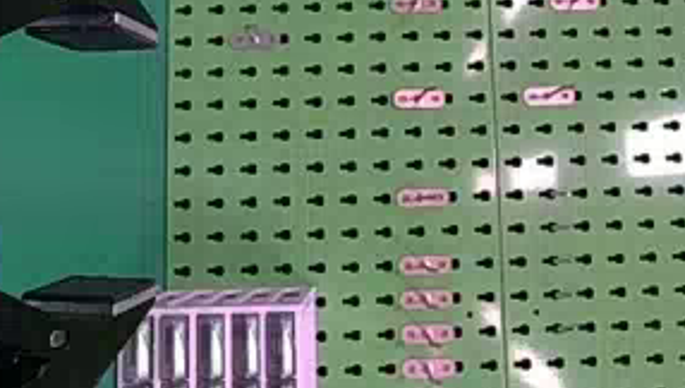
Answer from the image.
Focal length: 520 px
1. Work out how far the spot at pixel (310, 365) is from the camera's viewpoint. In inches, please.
Roughly 28.0 inches
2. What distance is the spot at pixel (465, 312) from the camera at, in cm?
Roughly 76.9 centimeters
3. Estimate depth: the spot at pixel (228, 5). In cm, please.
Roughly 79.9 centimeters
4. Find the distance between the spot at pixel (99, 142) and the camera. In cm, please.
Roughly 78.3 centimeters
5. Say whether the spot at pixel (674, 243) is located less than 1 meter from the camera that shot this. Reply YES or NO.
YES
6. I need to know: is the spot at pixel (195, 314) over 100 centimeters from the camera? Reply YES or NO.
NO
